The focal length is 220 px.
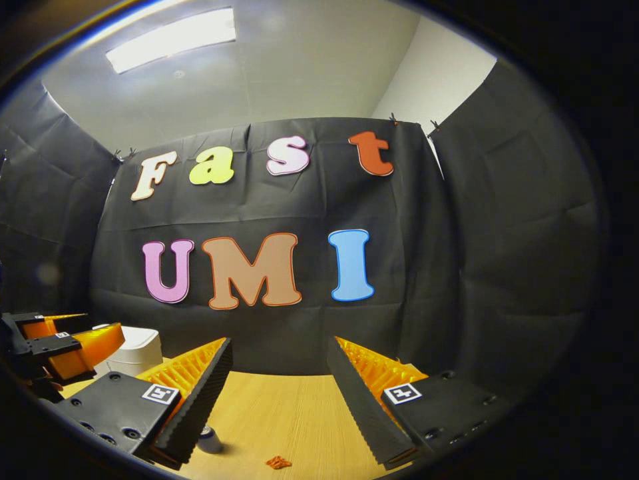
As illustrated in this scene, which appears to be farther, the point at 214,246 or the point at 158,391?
the point at 214,246

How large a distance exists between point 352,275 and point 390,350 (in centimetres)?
36.1

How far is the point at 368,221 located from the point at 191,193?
78.4cm

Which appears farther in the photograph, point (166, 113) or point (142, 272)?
point (166, 113)

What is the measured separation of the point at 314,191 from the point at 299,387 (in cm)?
82.8

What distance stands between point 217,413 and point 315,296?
55.2 cm

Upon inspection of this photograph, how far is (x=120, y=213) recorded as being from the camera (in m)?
0.86

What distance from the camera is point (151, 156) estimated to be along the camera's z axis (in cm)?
99.5

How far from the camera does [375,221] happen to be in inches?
32.29

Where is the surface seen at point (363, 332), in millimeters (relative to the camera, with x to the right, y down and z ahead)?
(173, 362, 712)

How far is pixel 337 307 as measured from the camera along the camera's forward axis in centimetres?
73.6

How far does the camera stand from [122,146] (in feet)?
5.26

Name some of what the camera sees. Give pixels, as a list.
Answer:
- bin (139, 347)
- can (209, 440)
- small orange crumpled scrap (277, 461)

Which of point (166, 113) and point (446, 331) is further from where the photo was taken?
point (166, 113)

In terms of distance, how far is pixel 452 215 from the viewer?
82.3 cm

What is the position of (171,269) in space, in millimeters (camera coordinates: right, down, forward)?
(-613, 127, 758)

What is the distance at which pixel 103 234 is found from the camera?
2.722 feet

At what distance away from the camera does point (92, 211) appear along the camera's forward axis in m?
0.81
